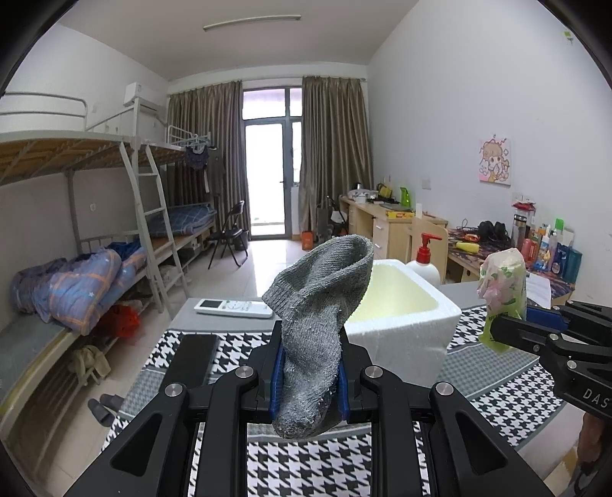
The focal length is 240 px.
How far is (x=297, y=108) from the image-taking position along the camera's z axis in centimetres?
319.0

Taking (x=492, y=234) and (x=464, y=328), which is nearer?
(x=464, y=328)

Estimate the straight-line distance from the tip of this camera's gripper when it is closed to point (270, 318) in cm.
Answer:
37.6

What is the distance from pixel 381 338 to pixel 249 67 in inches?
168.40

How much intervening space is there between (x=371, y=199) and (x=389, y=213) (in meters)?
1.04

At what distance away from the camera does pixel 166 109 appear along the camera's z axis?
277.7cm

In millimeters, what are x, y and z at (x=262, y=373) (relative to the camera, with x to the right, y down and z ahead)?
(-17, 40, 80)

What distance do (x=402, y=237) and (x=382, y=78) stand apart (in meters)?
2.51

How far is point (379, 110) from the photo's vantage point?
8.967ft

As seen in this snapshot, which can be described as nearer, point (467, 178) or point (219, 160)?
point (467, 178)

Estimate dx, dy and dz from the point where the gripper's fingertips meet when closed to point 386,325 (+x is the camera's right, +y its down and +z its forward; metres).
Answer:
(0.070, 0.018, 0.067)

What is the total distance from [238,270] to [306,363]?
2.73 meters

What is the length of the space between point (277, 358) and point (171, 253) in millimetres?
2142

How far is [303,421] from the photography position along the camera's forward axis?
73 mm

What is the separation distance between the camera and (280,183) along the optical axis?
3.64 m

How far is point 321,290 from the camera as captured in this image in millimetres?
96

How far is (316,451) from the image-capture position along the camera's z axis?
217 millimetres

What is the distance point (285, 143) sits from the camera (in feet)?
11.12

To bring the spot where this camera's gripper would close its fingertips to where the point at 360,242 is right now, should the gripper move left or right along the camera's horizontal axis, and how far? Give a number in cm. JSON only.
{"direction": "right", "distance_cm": 2.4}

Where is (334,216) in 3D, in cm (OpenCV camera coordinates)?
(35.5, -65.8, 304.3)

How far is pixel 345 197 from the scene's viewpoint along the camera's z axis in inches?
125.22

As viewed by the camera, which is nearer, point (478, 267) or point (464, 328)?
point (464, 328)

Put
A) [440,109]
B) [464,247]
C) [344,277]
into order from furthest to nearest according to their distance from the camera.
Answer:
1. [440,109]
2. [464,247]
3. [344,277]

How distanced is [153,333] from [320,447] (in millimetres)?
1757

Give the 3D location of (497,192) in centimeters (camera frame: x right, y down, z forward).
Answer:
(118.5, -45.9, 106.5)

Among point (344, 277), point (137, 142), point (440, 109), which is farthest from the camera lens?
point (440, 109)

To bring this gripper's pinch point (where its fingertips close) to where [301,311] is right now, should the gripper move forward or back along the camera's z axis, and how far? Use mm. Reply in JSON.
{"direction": "back", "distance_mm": 37}
